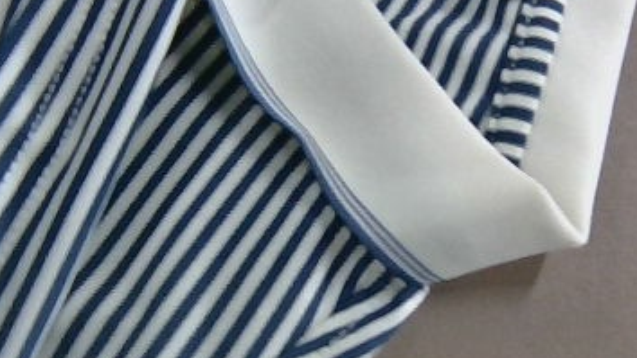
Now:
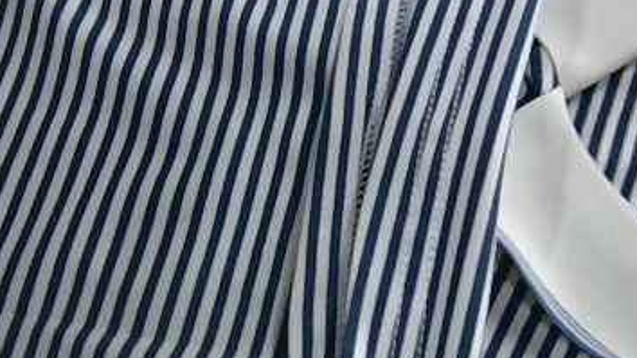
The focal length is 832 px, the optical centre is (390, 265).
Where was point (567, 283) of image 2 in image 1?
[270, 47]
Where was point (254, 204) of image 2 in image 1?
out of view
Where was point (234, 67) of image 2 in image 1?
out of view
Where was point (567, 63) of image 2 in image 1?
out of view
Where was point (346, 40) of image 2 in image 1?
out of view
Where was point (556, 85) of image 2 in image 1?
out of view
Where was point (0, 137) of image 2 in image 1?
out of view
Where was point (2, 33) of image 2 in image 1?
out of view
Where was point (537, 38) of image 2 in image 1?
out of view
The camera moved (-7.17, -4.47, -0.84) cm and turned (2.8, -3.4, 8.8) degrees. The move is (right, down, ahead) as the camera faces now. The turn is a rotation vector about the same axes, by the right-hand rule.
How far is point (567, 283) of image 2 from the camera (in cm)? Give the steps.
Match in image 1: (270, 47)
Lens distortion: small
With the camera's turn undone = (270, 47) rotated by (-2.8, 3.4, -8.8) degrees = (293, 108)
Disparity in x = 293 - 567 = -274 px
Pixels from centre = 293 - 390 = -97 px
Depth = (focal length · move right - pixels from centre · move ahead) / disparity = (832 · (-7.17) - (-97) · (-0.84)) / (-274) = (-5965.44 - 81.48) / (-274) = -6046.92 / (-274) = 22.1 cm
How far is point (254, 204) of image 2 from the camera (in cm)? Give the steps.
Match in image 1: out of view, so can't triangulate
Depth ≈ 22.9 cm
